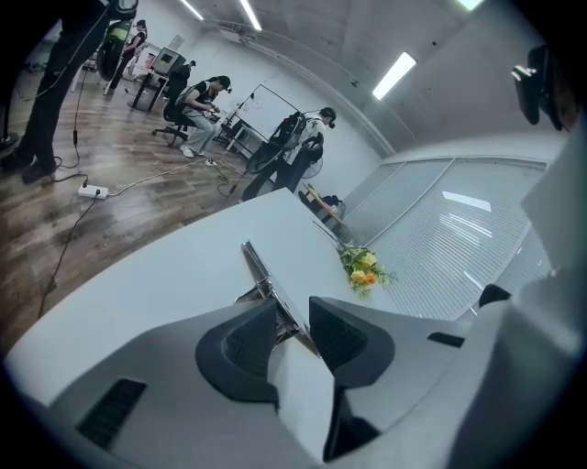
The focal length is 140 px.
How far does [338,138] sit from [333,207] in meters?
2.287

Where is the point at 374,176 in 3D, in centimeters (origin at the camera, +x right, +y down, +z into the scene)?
(192.1, -128.3, 282.4)

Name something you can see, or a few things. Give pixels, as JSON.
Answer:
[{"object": "metal strip", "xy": [257, 267]}]

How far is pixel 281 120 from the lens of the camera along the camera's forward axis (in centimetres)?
249.7

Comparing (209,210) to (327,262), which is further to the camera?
(209,210)

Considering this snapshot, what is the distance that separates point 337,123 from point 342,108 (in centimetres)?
46.0

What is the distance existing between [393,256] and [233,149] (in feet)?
14.219

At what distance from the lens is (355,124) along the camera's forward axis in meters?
2.905

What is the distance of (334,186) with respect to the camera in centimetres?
351.1

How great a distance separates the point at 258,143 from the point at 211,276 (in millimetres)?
4041

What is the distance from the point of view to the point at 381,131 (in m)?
2.580

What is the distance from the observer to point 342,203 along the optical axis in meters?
3.299

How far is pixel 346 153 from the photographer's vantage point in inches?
125.88

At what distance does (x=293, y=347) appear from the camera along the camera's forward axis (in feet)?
0.408

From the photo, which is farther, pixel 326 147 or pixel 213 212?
pixel 326 147

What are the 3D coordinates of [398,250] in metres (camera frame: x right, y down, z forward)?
(0.955, 0.174, 1.060)

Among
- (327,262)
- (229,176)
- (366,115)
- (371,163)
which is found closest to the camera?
(327,262)

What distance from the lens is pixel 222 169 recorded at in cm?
214.3
